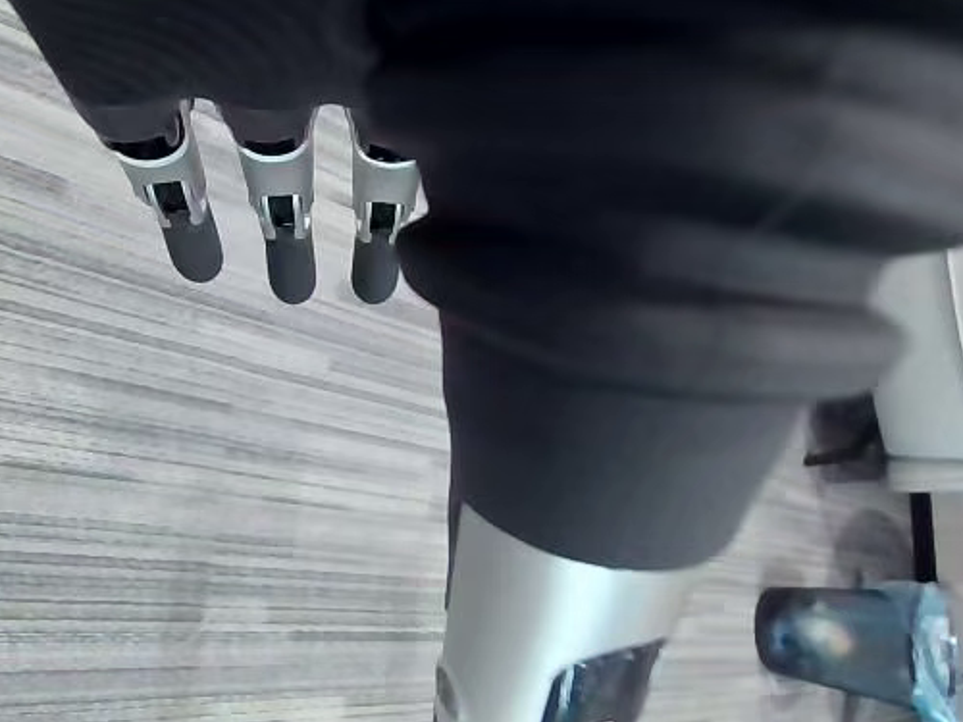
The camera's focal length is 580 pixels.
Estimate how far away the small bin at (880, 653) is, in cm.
109.1
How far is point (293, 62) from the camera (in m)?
0.067
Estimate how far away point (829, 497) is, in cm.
137.2
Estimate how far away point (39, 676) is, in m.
0.496
